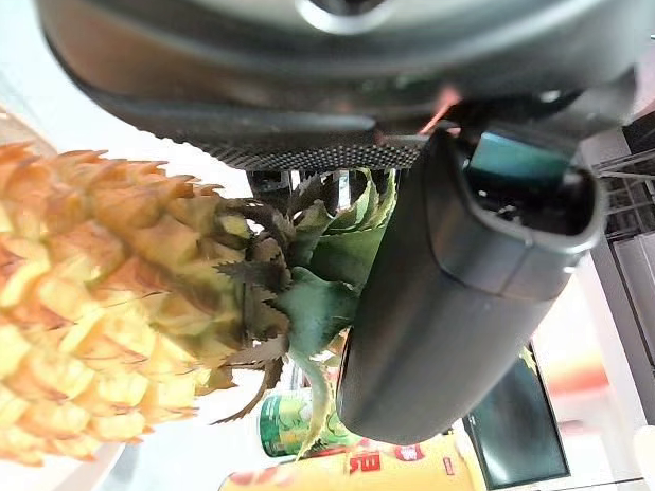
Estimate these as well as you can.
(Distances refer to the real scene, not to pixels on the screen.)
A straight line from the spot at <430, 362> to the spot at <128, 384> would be 0.08 meters long.
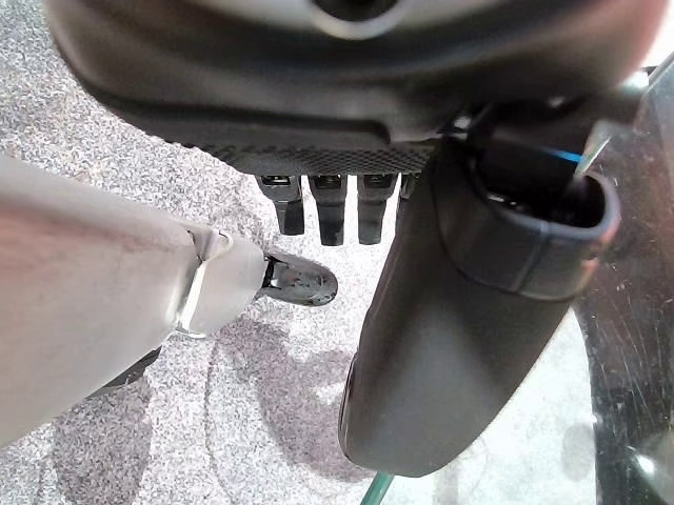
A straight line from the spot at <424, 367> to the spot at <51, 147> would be 0.59 meters long.
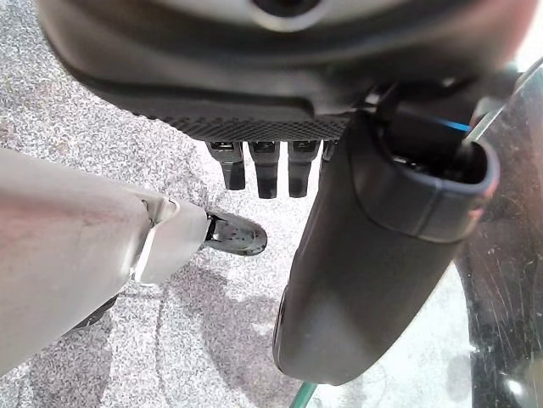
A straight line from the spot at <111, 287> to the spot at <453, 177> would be 0.16 meters long.
